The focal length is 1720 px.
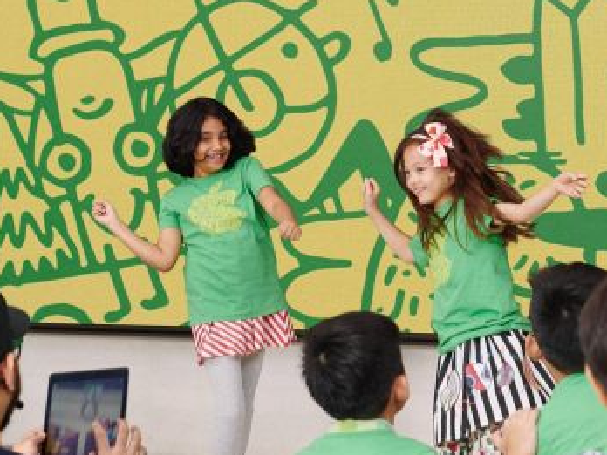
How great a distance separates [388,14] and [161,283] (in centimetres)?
127

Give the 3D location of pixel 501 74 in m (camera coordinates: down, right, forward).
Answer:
(-0.49, 0.63, 5.47)

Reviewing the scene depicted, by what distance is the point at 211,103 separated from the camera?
495cm

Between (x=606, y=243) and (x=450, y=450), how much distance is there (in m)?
1.50

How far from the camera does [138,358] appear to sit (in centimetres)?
618

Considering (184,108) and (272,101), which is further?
(272,101)

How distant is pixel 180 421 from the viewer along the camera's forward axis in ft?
20.1

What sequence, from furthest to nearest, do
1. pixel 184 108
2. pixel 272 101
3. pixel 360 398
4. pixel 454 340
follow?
pixel 272 101 → pixel 184 108 → pixel 454 340 → pixel 360 398

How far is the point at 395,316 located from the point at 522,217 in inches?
65.2

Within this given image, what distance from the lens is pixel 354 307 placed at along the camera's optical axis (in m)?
5.79

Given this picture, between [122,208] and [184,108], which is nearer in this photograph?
[184,108]

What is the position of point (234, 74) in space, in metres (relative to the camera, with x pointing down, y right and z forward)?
(-0.53, -0.23, 5.96)

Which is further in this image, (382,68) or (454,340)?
(382,68)

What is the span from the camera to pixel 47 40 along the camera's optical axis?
623 cm

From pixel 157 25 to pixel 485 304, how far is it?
7.67ft

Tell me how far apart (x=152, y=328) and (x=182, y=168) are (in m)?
1.25

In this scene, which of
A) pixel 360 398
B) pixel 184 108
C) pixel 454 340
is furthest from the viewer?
pixel 184 108

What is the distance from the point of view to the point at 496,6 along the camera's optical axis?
5.47 metres

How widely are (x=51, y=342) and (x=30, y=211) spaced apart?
48 centimetres

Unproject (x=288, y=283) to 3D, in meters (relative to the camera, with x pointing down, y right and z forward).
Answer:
(0.19, -0.05, 5.89)

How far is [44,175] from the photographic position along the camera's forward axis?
629 centimetres

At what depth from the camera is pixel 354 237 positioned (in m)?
5.78

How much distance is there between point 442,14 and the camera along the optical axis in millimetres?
5554
